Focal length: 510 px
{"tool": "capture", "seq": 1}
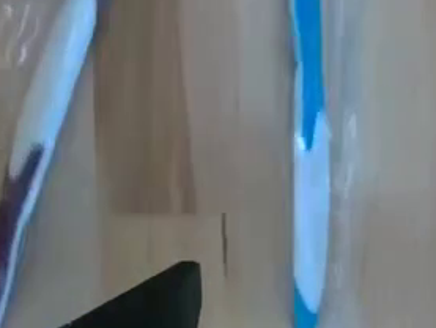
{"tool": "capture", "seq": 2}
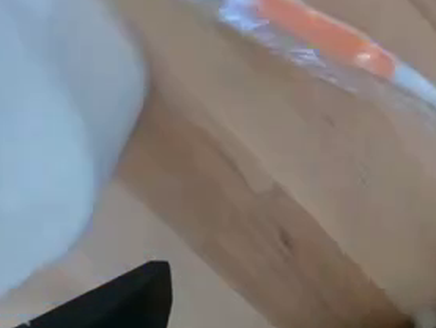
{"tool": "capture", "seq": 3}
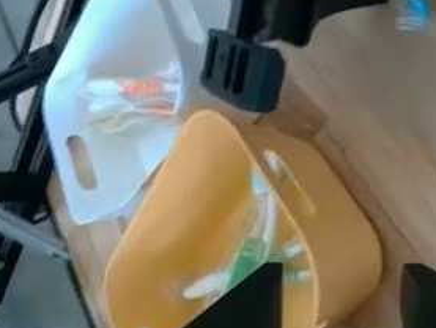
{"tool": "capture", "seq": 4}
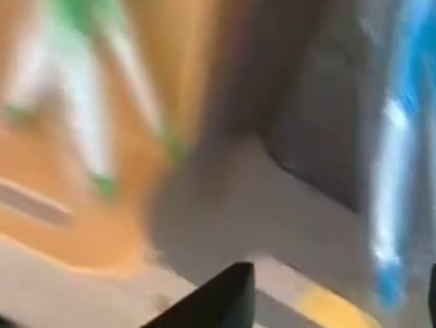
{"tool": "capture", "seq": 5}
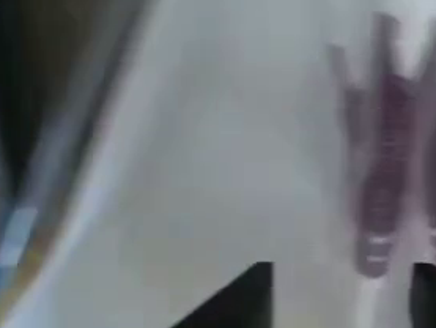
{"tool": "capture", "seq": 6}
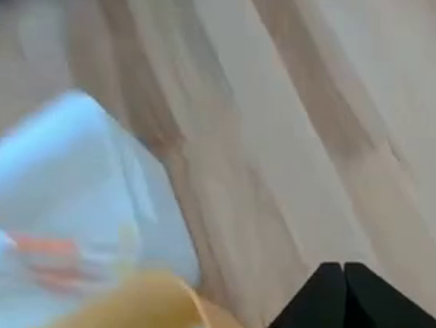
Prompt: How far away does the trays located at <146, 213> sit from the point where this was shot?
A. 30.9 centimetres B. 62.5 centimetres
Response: A.

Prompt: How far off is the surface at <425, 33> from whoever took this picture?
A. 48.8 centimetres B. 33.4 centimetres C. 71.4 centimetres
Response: B.

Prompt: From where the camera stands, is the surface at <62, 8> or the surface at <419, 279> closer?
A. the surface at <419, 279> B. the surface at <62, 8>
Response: A.

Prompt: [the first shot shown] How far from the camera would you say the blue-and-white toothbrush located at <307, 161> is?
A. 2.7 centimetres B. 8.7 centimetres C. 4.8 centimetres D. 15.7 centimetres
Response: D.

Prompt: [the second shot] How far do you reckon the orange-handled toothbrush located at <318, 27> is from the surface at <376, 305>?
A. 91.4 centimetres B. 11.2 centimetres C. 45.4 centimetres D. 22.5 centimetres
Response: B.

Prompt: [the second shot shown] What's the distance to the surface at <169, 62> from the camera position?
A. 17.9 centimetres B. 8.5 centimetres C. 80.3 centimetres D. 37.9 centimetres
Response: A.

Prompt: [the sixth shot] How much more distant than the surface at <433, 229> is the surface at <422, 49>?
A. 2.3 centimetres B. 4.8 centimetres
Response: B.

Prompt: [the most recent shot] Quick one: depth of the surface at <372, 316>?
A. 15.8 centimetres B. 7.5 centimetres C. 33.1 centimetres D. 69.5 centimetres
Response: B.

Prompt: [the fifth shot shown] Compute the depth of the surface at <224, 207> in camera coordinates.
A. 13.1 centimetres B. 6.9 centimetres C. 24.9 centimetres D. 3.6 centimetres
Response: A.

